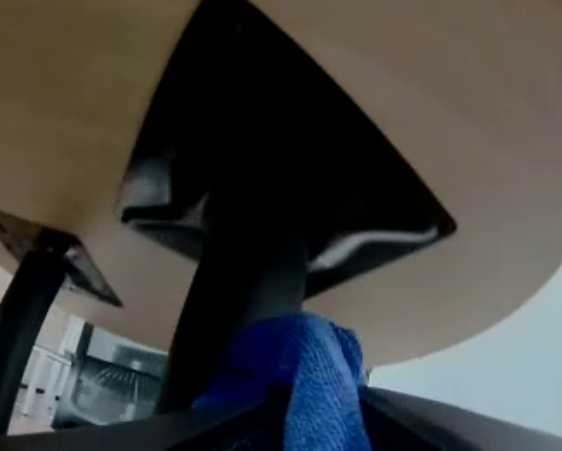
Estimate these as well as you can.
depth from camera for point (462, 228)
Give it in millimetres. 183 millimetres.
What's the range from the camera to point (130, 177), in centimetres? 20.7 centimetres.
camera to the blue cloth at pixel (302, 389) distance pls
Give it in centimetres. 8.2 centimetres.
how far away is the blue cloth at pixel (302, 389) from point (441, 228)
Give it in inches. 6.8 inches.
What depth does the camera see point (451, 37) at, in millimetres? 99 millimetres.
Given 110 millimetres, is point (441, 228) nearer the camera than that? Nope.
